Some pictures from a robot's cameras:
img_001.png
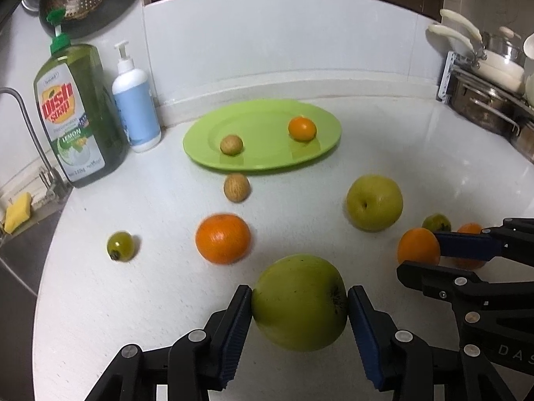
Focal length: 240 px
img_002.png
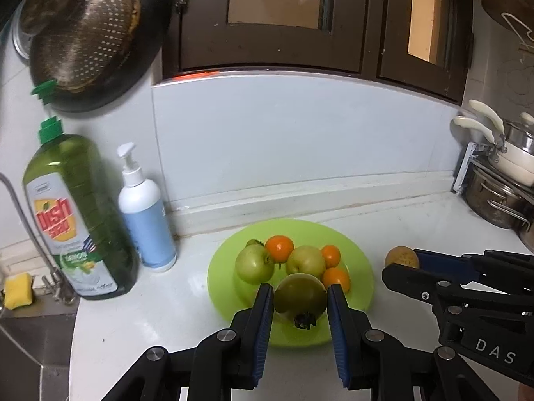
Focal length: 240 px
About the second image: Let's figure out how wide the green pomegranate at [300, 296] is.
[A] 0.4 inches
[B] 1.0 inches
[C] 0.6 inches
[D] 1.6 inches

[B]

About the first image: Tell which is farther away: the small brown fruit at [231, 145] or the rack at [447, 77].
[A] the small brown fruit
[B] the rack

[B]

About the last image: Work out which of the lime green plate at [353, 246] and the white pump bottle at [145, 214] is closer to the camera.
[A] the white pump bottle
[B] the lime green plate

[A]

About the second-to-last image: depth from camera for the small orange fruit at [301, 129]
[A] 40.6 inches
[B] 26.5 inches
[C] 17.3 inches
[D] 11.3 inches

[D]

